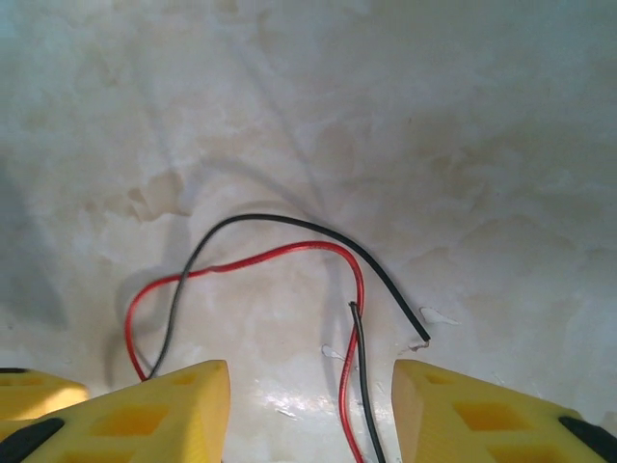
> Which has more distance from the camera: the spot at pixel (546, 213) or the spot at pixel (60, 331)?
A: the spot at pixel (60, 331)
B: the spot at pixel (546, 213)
A
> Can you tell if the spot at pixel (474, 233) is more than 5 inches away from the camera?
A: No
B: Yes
B
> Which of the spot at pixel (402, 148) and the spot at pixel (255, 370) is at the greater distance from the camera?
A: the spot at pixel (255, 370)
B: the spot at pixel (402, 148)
A
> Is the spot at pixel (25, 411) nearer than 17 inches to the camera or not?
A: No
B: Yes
B
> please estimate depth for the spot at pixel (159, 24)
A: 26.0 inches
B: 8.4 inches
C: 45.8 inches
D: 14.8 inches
B
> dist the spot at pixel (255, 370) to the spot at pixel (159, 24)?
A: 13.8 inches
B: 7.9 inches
B
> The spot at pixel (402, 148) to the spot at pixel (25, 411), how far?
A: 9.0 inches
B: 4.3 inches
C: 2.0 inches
A
